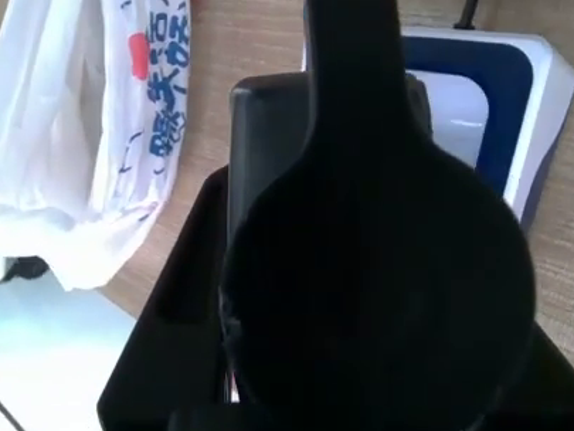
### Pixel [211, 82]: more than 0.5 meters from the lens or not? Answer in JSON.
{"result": false}

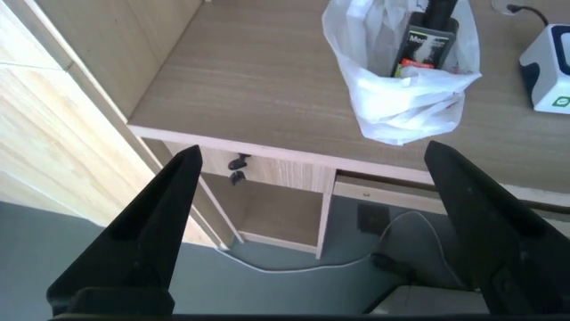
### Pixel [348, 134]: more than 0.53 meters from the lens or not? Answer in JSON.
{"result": false}

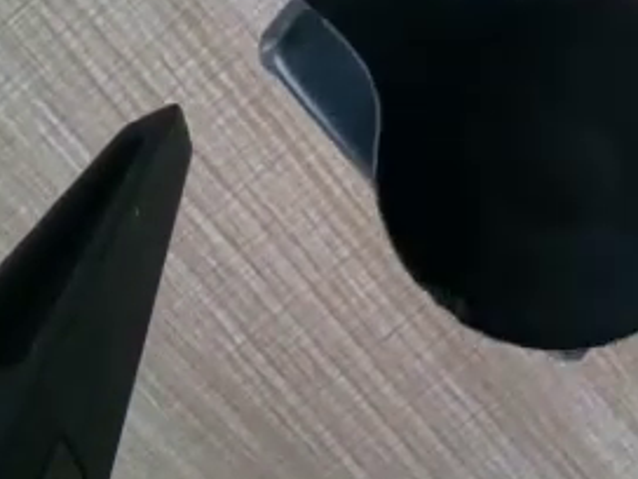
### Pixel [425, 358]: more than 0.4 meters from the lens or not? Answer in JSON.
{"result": false}

